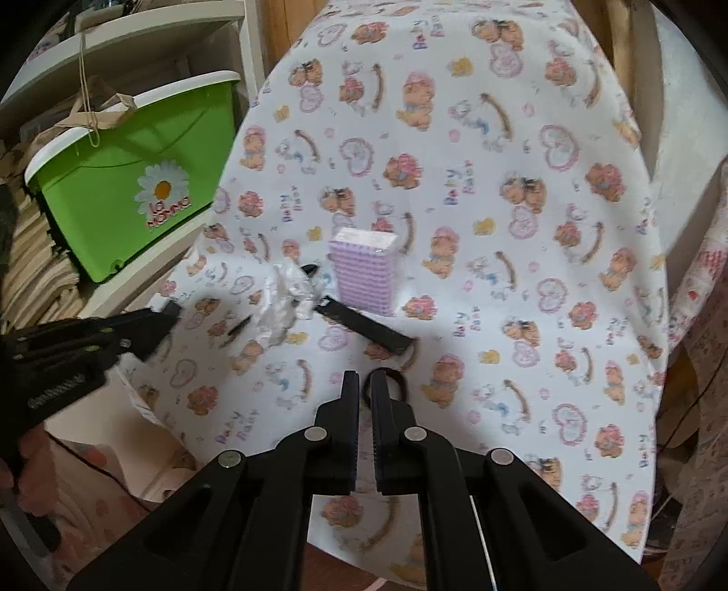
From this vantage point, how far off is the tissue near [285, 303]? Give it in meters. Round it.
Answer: 0.23 meters.
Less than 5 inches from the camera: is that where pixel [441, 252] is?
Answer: No.
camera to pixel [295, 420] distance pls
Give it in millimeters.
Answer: 185 millimeters.
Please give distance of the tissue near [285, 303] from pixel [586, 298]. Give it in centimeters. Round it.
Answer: 27 centimeters.
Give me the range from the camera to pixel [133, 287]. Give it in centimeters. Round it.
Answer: 34 centimeters.
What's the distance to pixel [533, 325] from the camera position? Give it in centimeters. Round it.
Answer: 23 centimeters.
